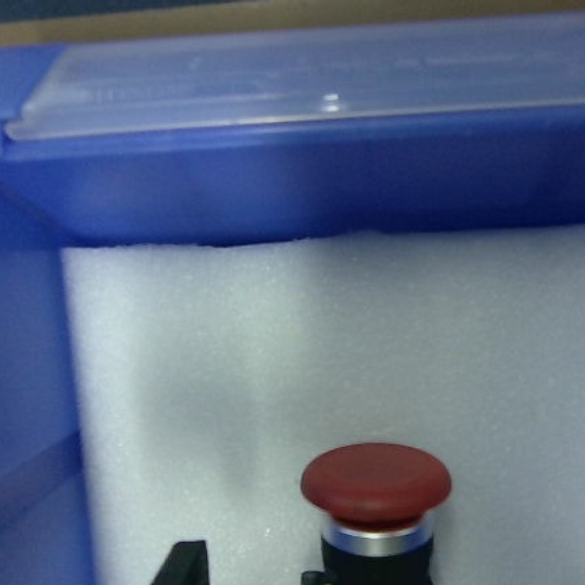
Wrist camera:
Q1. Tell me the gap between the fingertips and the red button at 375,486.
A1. 0.9 in, roughly.

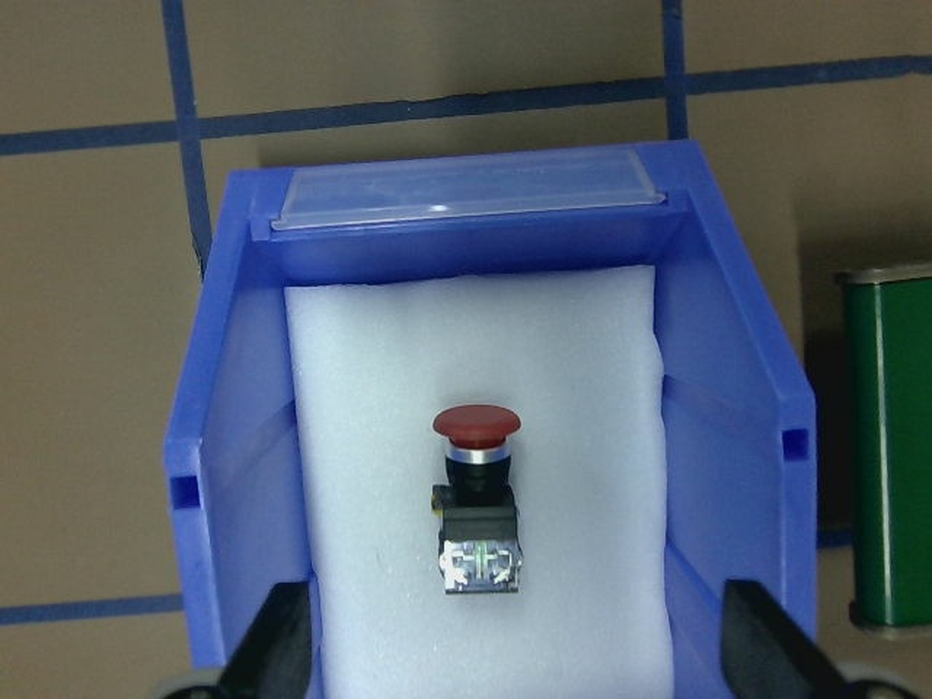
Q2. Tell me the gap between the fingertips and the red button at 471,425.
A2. 5.0 in, roughly.

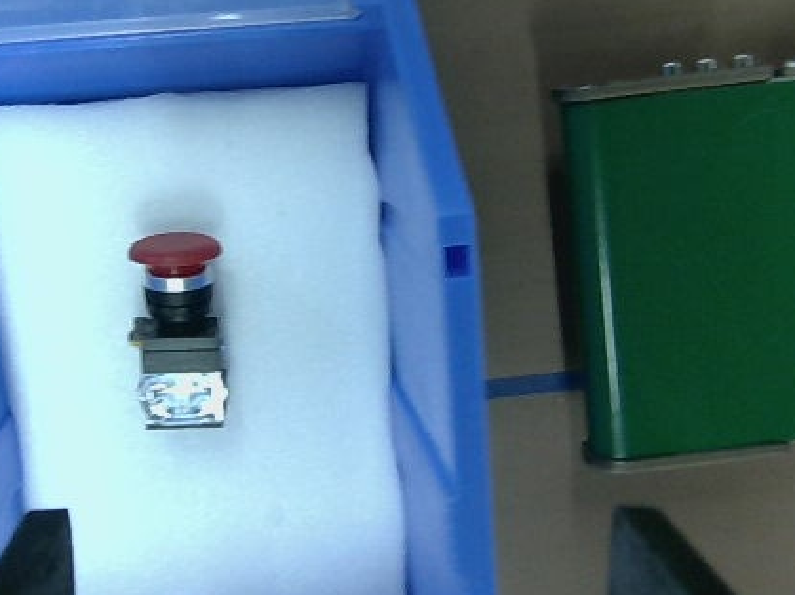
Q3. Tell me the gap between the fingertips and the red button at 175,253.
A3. 7.9 in, roughly.

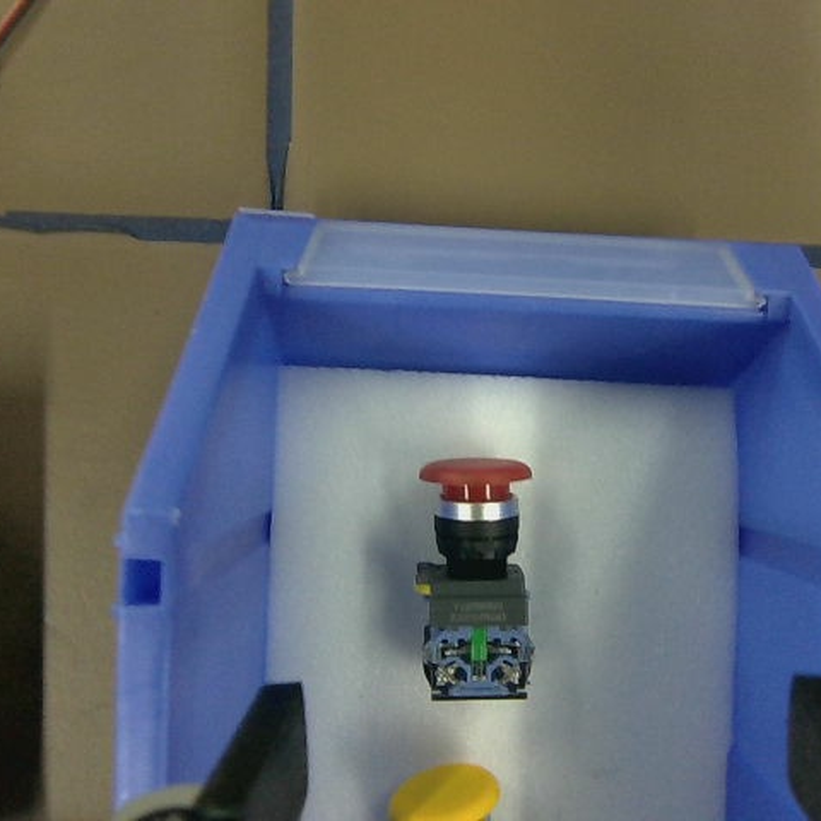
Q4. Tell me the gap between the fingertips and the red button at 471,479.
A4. 4.2 in, roughly.

